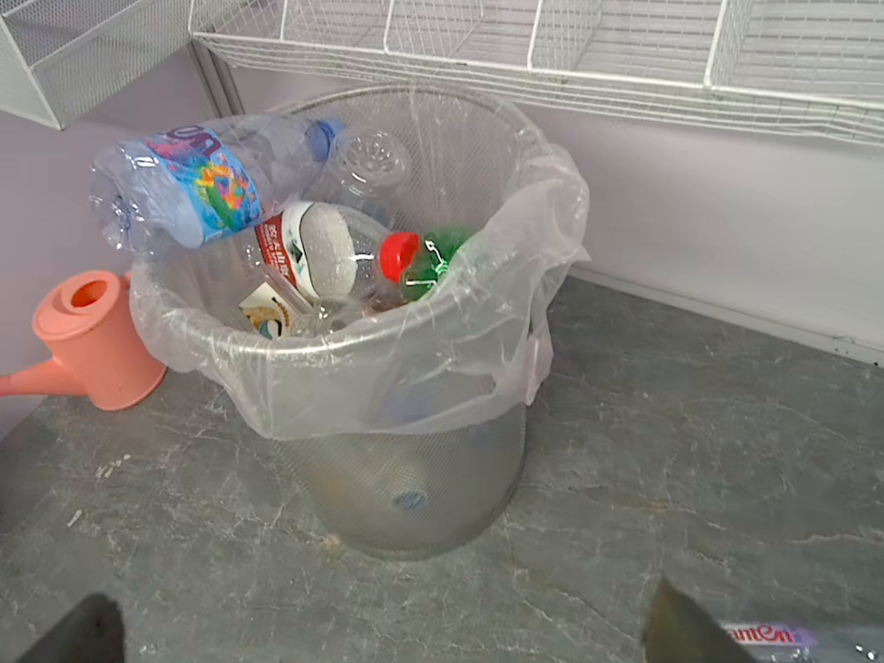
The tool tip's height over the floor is 406 mm.
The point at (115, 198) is 309 mm above the floor.
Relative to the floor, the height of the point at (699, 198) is 108 mm.
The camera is 505 mm above the floor.
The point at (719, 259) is 45 mm above the floor.
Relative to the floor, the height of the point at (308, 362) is 279 mm.
